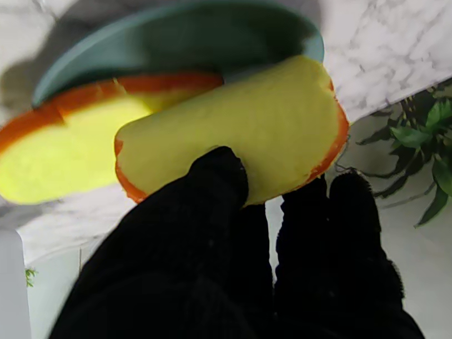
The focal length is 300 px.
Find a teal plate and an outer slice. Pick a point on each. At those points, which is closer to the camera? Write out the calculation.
Teal plate: at (227, 35), depth ≈ 15.2 cm
Outer slice: at (272, 115), depth ≈ 11.9 cm
Depths: 11.9 < 15.2
Answer: outer slice
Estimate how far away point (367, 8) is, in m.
0.198
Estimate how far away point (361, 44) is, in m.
0.241
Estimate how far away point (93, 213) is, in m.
0.432
